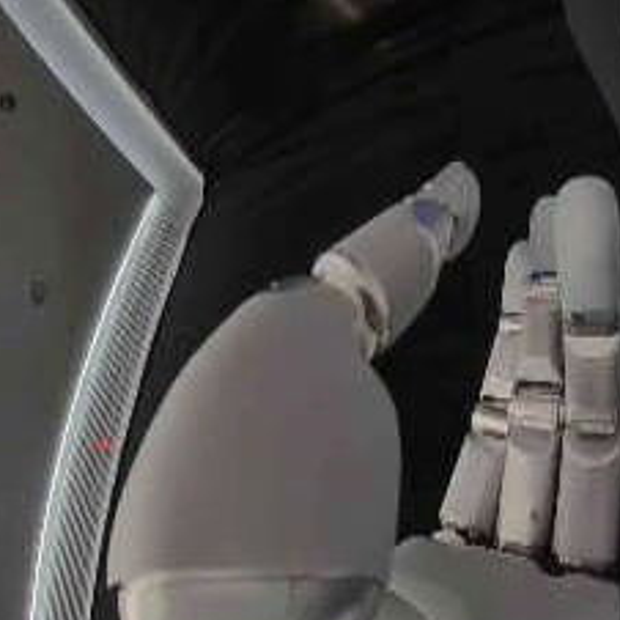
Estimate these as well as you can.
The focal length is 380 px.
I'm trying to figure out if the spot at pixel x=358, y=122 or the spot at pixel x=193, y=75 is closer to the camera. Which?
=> The spot at pixel x=358, y=122.
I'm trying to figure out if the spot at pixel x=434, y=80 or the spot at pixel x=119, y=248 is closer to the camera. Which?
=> The spot at pixel x=434, y=80.
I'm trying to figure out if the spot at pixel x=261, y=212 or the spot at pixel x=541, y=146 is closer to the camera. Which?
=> The spot at pixel x=541, y=146.
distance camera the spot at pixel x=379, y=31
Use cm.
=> About 113.3 centimeters.
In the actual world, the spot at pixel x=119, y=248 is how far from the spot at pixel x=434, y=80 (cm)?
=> About 127.8 centimeters.
